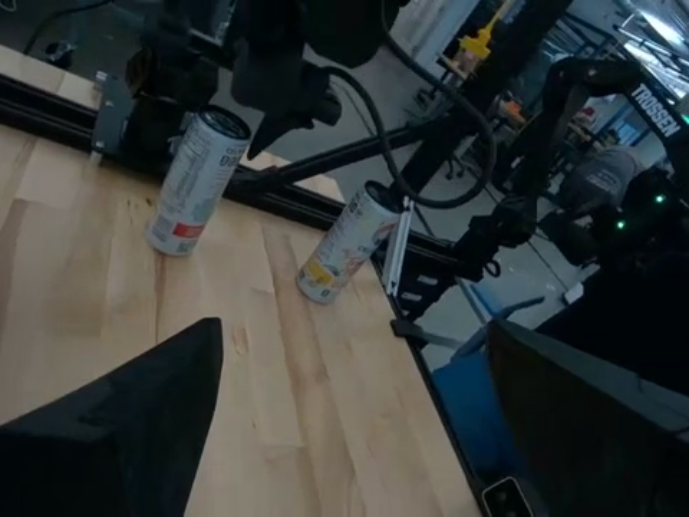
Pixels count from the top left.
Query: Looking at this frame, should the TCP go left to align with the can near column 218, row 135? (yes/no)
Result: yes
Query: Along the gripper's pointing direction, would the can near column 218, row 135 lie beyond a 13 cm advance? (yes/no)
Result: yes
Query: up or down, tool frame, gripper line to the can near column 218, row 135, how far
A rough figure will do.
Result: Roughly 2 cm up.
